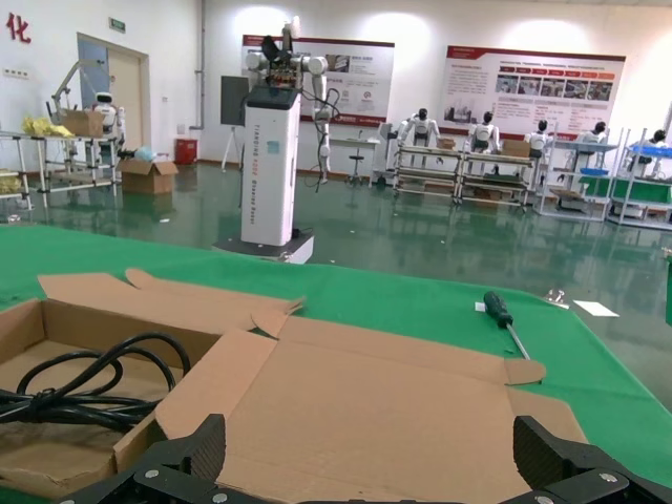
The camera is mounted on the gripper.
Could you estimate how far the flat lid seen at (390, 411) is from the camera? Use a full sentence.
In camera coordinates, the flat lid seen at (390, 411) has a depth of 0.38 m.
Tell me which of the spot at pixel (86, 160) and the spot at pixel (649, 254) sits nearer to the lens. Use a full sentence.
Of the spot at pixel (86, 160) and the spot at pixel (649, 254), the shallower in depth is the spot at pixel (649, 254).
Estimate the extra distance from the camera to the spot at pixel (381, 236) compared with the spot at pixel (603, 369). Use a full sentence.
Along the depth axis, the spot at pixel (381, 236) lies beyond the spot at pixel (603, 369) by 3.58 m.
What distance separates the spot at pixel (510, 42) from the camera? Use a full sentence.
The z-distance from the camera to the spot at pixel (510, 42) is 5.84 m.
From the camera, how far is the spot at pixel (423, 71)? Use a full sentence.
The range from the camera to the spot at pixel (423, 71) is 6.18 m.
